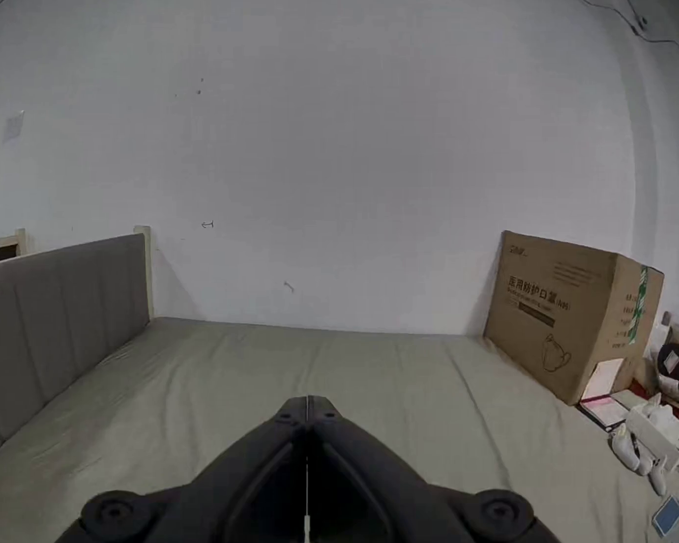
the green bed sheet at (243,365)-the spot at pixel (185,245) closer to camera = the green bed sheet at (243,365)
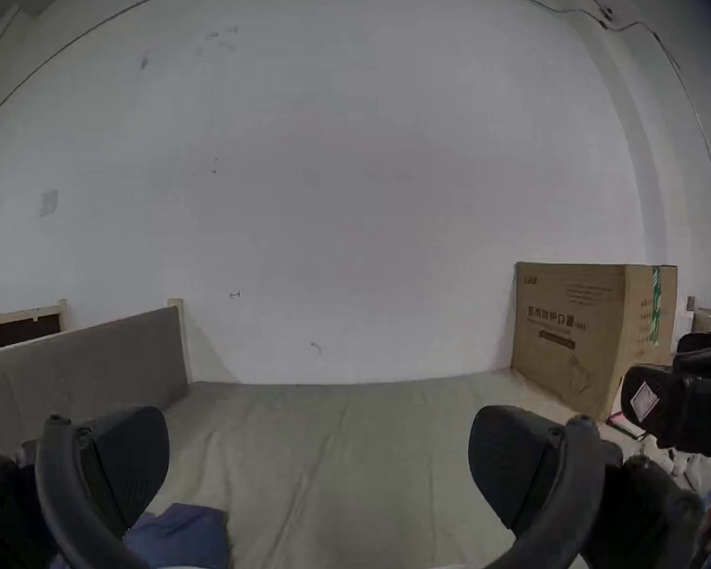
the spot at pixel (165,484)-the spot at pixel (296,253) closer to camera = the spot at pixel (165,484)
